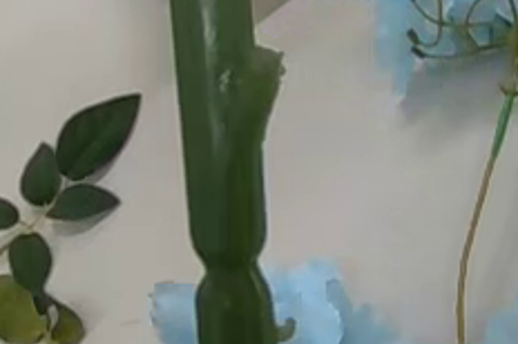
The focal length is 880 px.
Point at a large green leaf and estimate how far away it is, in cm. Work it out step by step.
Location: (85, 141)
Endpoints: (60, 170), (136, 94)
Span in the image = √((136 - 60)² + (170 - 94)²) = 107 px
True span ≈ 7.4 cm
Distance = focal length · true span / span in the image = 880 · 7.4 / 107 = 60.9 cm
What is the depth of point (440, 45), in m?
0.443
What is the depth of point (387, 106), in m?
0.476
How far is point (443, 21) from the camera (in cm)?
42.9
